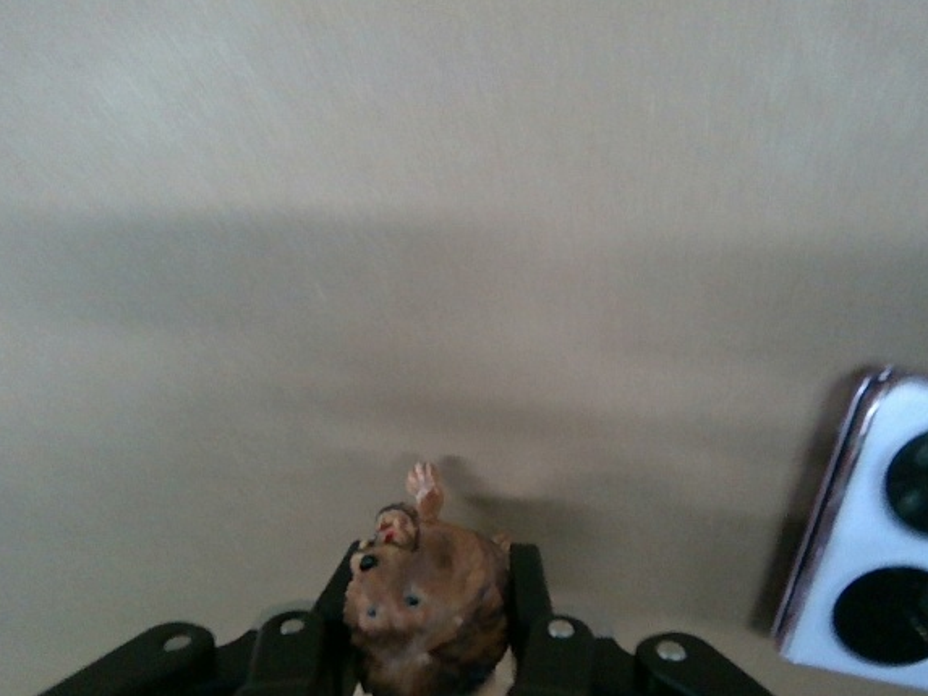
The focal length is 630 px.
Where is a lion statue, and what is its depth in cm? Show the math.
Location: (426, 612)
Opposite edges: (344, 606), (507, 606)
Span in the image = 507 − 344 = 163 px
True span ≈ 3.1 cm
Distance = focal length × true span ÷ span in the image = 630 × 3.1 ÷ 163 = 12.0 cm
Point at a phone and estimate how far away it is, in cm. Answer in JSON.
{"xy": [907, 564], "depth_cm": 16.0}
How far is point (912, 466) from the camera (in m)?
0.153
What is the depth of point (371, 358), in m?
0.174
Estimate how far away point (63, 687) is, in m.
0.100
